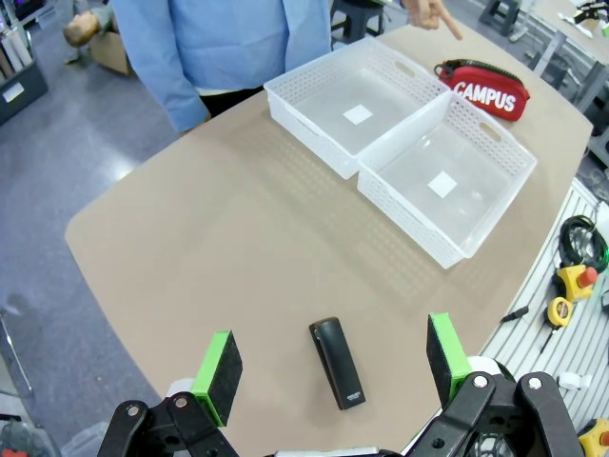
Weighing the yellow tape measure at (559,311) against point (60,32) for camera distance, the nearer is the yellow tape measure at (559,311).
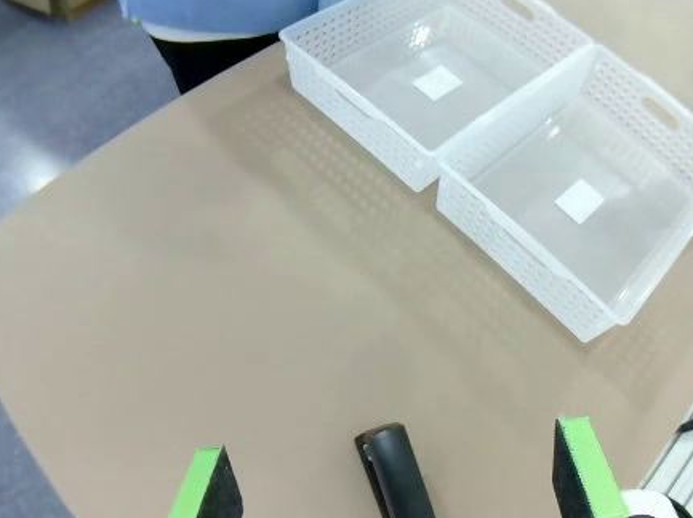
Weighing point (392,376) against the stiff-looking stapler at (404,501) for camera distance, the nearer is the stiff-looking stapler at (404,501).
